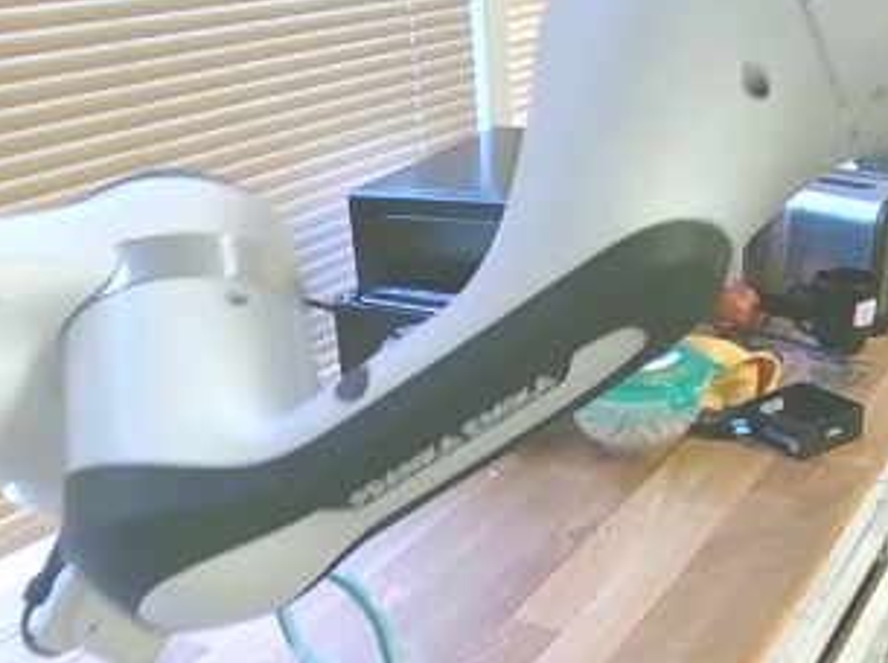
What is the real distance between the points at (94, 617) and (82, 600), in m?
0.013
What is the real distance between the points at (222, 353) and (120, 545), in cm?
7.6
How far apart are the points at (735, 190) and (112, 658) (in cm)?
40.4
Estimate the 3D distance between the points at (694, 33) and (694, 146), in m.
0.031
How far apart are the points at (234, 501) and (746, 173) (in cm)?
19.3
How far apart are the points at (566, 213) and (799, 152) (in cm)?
7.4
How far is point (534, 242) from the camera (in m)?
0.349
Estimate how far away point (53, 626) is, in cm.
56.2
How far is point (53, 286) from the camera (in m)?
0.414
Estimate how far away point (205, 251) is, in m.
0.423
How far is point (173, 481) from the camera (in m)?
0.384
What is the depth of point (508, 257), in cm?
35.3
